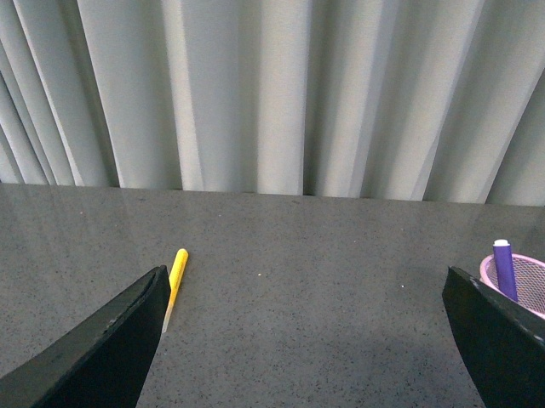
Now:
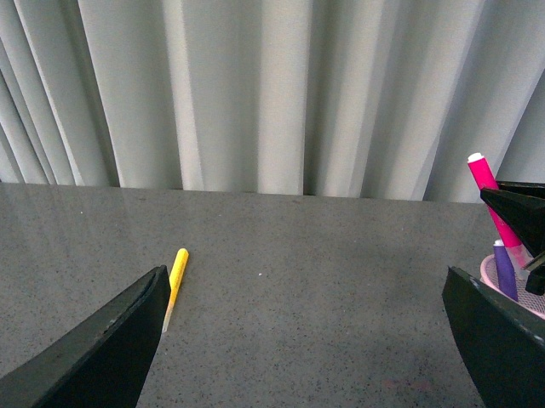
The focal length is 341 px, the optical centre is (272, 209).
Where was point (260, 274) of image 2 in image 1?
[259, 274]
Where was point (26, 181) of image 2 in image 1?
[26, 182]
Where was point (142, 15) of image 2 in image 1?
[142, 16]
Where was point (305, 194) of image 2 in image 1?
[304, 194]
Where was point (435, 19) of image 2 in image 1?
[434, 19]
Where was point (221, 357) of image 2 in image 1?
[221, 357]
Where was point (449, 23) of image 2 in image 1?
[448, 23]
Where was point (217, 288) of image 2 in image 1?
[217, 288]
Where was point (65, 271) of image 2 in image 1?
[64, 272]
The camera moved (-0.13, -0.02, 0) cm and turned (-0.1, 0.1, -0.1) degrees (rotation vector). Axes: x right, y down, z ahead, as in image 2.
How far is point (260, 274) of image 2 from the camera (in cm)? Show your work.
In image 1: (259, 274)
Lens distortion: small
Corrected for the turn = (259, 274) rotated by (0.1, -0.1, 0.1) degrees = (258, 273)
Shift in x = 258 - 260 = -2 px, too small to triangulate
Estimated depth ≈ 47.0 cm
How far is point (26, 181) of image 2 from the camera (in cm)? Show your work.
In image 1: (26, 182)
Lens distortion: small
Corrected for the turn = (26, 182) rotated by (0.1, -0.1, 0.1) degrees = (25, 181)
Shift in x = 25 - 26 = -1 px, too small to triangulate
Estimated depth ≈ 65.8 cm
